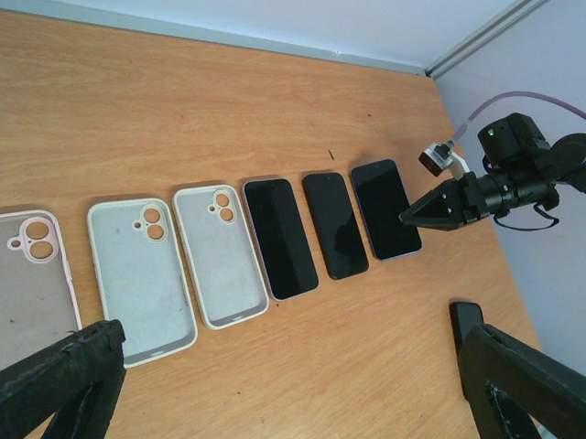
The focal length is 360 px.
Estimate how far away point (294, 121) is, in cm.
51.7
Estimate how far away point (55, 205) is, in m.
0.320
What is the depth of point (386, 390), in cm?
46.0
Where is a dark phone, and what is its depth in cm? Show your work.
Location: (276, 217)
Edge pixels: (264, 180), (297, 293)
Apparent span = sqrt((297 - 264)^2 + (293 - 180)^2) = 118 px
Actual span ≈ 14.3 cm
Depth = focal length * actual span / apparent span = 360 * 14.3 / 118 = 43.6 cm
